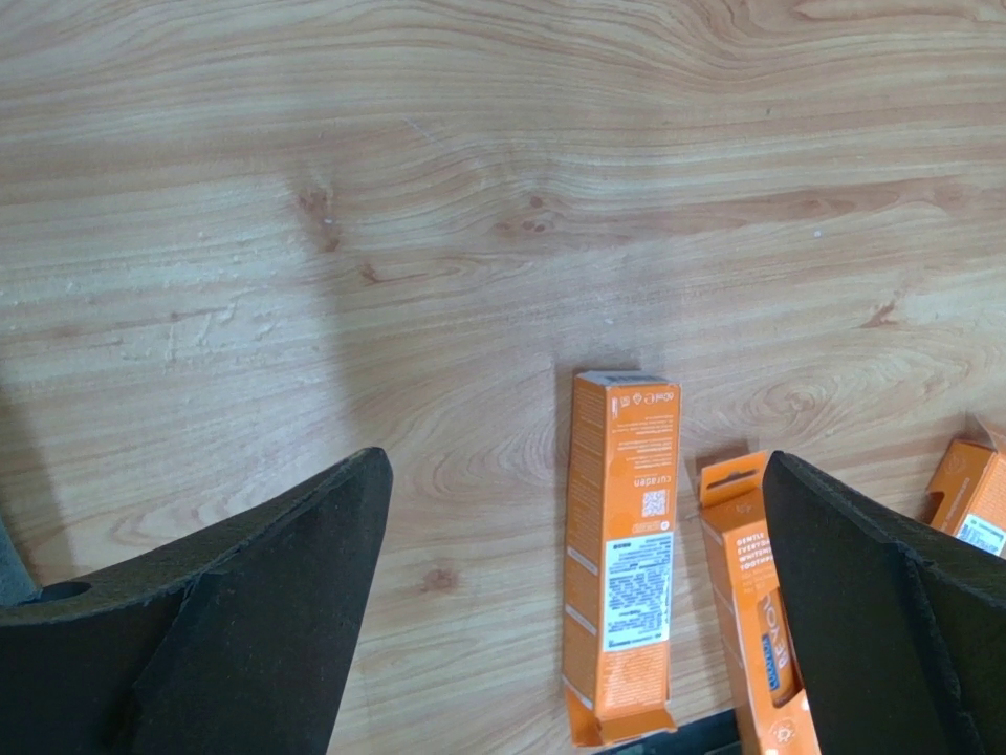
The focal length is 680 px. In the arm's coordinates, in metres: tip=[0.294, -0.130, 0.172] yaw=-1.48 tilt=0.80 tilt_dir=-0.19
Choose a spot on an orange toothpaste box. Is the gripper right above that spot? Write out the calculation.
Orange toothpaste box: at (982, 483)
Where the gripper would land: (477, 385)
Offset right in the picture ≈ 0.262 m
Offset up in the picture ≈ -0.054 m
Picture right, in the arm's axes = (cos(yaw), sin(yaw)) = (cos(-1.48), sin(-1.48)) = (0.091, -0.996)
Picture up, in the arm's axes = (-sin(yaw), cos(yaw)) = (0.996, 0.091)
Move = offset right × picture right + offset up × picture up = 0.262 × (0.091, -0.996) + (-0.054) × (0.996, 0.091) = (-0.030, -0.266) m
New position = tip + move = (0.294, -0.130) + (-0.030, -0.266) = (0.264, -0.396) m
Length of the move = √((-0.030)² + (-0.266)²) = 0.268 m
Lined up (within 0.02 m)? 0.268 ≥ 0.02, so no
